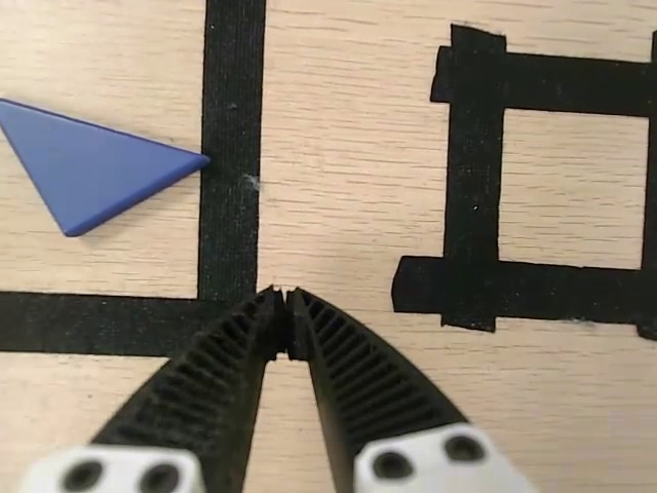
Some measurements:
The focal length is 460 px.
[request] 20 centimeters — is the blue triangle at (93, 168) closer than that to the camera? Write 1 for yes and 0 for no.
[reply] 1
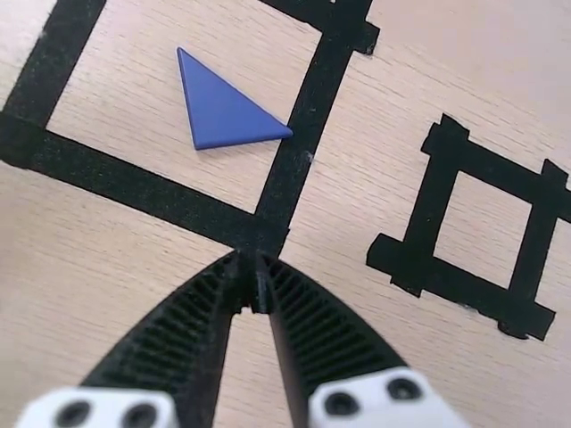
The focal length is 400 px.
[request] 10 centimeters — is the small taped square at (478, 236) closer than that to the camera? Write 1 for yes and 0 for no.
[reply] 0
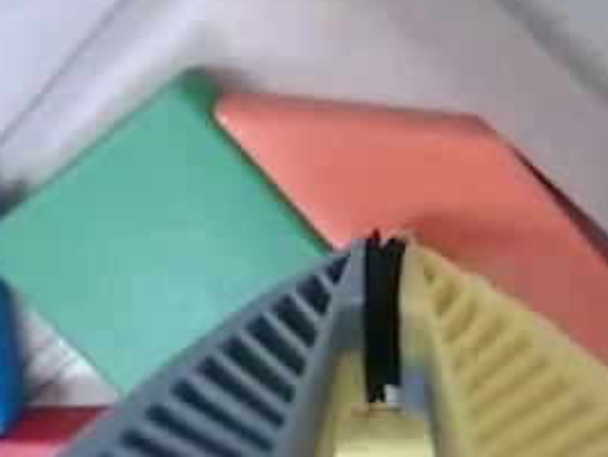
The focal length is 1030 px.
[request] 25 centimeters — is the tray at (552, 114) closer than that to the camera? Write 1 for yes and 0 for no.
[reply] 1
